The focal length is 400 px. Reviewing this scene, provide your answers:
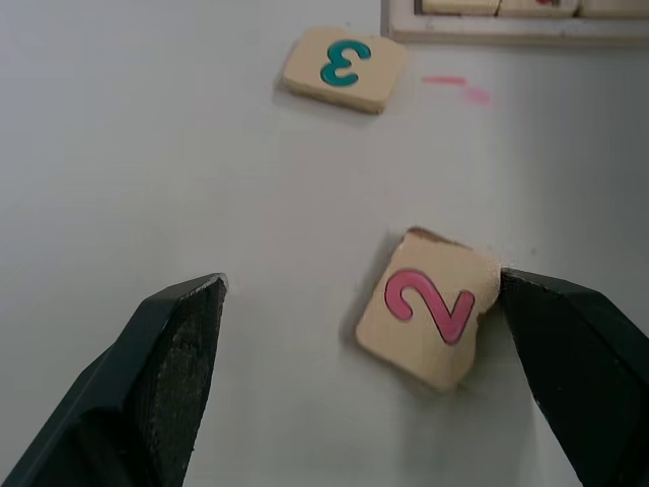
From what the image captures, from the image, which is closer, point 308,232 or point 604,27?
point 308,232

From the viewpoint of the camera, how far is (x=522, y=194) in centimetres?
11.4

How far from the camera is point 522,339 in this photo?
0.089m

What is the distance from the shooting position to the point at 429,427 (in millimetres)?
91

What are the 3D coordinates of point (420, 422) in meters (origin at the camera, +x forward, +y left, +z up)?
(0.091, -0.022, -0.041)

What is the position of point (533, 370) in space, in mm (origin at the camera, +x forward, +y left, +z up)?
(85, -45, -27)

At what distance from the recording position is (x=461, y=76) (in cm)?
13.2

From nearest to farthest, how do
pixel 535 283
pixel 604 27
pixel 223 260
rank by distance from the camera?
pixel 535 283
pixel 223 260
pixel 604 27

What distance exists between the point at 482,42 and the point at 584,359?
0.113 meters

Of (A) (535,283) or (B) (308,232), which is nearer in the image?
(A) (535,283)

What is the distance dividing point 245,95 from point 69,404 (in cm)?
10.5

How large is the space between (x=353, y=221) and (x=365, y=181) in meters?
0.014

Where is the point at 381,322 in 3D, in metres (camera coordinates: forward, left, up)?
(0.100, -0.014, -0.020)

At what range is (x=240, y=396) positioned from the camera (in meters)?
0.095

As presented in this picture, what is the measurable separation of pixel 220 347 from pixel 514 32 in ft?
0.452

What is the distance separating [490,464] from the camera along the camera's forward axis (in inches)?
3.45

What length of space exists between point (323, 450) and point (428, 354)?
0.033 metres

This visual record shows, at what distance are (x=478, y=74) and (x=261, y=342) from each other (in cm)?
11.0

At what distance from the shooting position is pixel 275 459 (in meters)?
0.089

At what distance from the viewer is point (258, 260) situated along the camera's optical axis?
0.109 m

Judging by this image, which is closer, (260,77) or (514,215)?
(514,215)

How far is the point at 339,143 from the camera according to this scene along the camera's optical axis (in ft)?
0.405

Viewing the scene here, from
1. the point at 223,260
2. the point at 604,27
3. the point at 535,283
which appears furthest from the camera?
the point at 604,27
